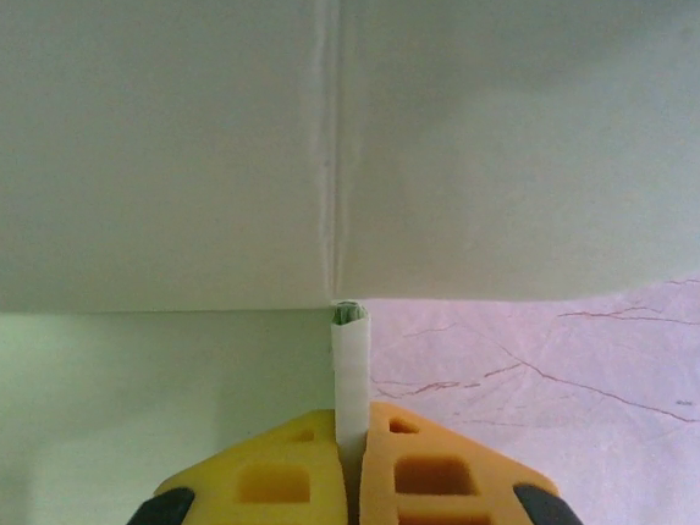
pixel (253, 497) camera distance ... 7.1 centimeters
depth at pixel (159, 327) ... 11.6 centimeters
estimated depth of pixel (556, 405) ... 12.0 centimeters
pixel (61, 418) depth ... 11.5 centimeters
depth reading for pixel (566, 441) ... 12.1 centimeters
